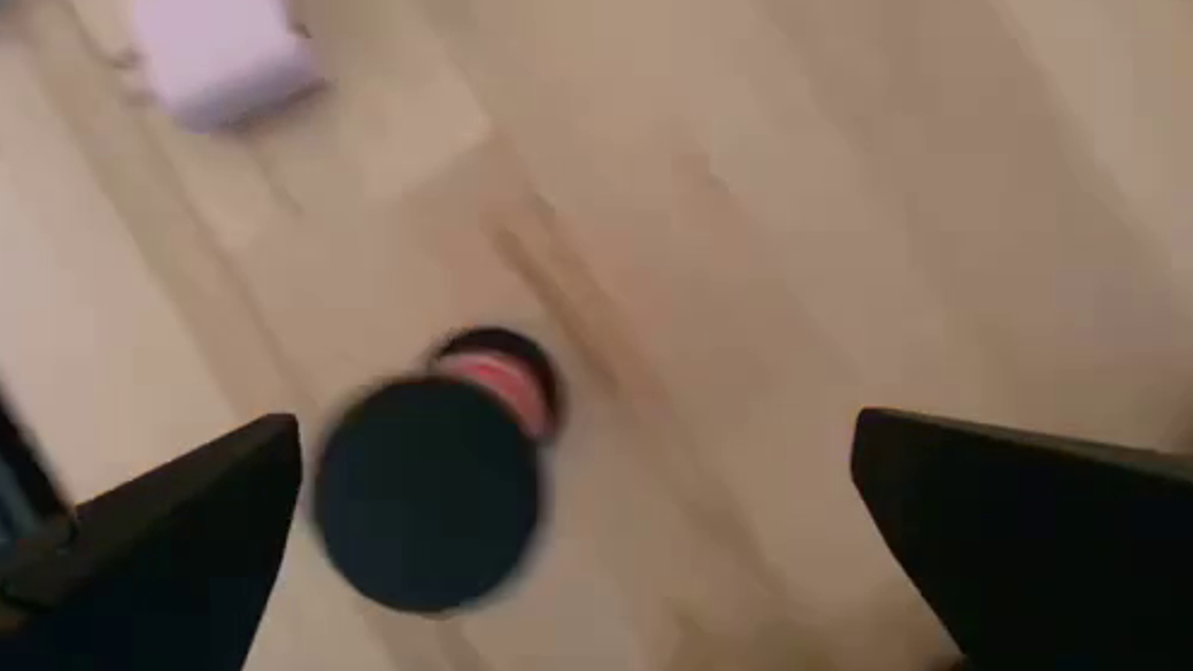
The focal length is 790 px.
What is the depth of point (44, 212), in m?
0.26
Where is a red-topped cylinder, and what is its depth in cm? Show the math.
Location: (434, 474)
Edge pixels: (323, 442), (544, 489)
Apparent span = √((544 − 323)² + (489 − 442)²) = 226 px
Actual span ≈ 4.2 cm
Depth = focal length × actual span ÷ apparent span = 790 × 4.2 ÷ 226 = 14.7 cm
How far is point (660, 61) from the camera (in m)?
0.23
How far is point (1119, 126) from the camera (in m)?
0.22
